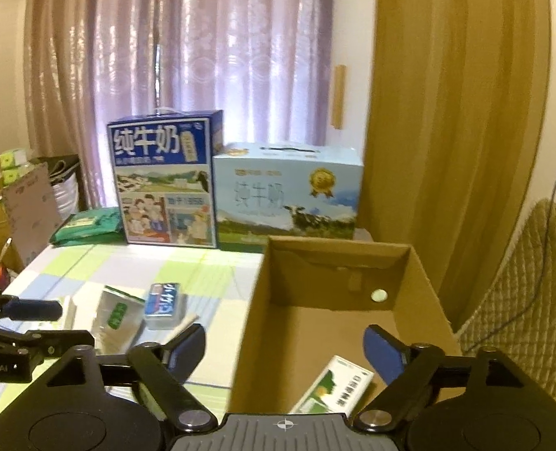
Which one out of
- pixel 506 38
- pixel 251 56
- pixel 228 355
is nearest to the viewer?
pixel 228 355

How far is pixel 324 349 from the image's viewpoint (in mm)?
411

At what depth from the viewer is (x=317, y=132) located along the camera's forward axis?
1421 mm

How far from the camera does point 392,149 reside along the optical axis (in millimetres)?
650

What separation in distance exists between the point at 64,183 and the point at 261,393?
60.17 inches

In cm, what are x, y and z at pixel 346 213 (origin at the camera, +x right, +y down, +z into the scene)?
(12.9, -2.3, 57.2)

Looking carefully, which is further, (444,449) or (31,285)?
(31,285)

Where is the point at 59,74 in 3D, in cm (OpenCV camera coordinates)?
(-127.2, -92.2, 131.3)

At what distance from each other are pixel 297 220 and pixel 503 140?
0.57 metres

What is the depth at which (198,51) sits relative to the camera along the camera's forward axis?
1293 millimetres

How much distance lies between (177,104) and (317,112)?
68.3cm

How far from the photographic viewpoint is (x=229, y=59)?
1315 millimetres

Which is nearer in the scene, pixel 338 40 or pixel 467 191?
pixel 467 191

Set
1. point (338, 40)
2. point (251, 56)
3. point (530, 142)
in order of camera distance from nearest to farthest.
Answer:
point (530, 142) → point (338, 40) → point (251, 56)

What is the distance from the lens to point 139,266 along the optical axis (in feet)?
1.90

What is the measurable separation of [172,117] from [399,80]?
1.538 feet

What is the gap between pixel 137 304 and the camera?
448 mm

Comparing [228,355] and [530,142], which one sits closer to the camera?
[228,355]

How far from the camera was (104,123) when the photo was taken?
142.5cm

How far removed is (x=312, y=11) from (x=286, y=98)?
448 millimetres

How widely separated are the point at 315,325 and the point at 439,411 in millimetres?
422

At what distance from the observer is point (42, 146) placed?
59.49 inches

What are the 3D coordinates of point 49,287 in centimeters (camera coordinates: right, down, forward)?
(-47.3, 11.4, 50.0)
